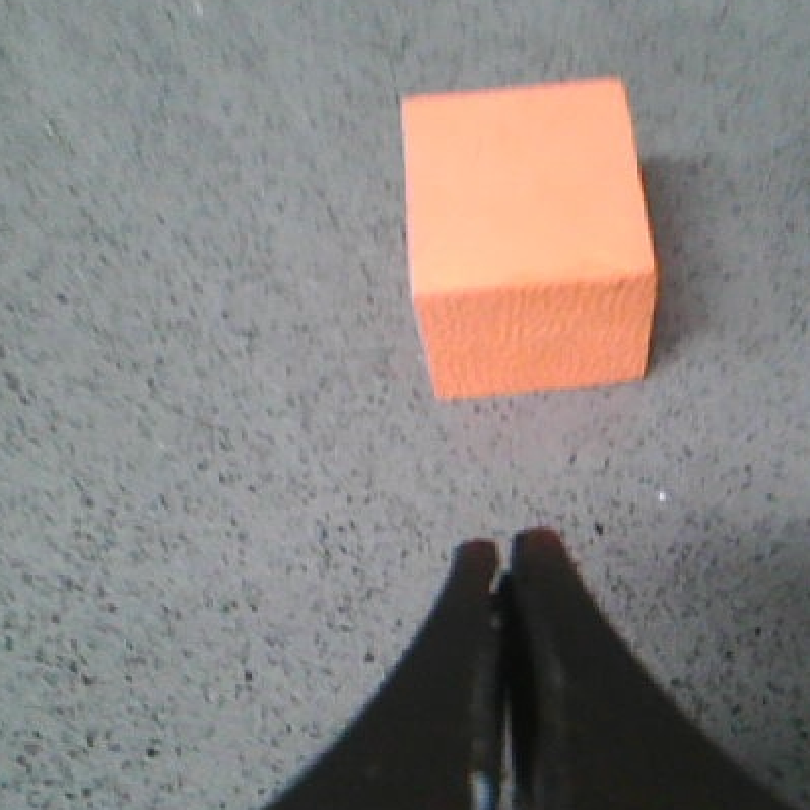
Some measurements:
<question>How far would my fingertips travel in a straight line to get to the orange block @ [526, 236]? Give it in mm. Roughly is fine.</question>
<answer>137mm</answer>
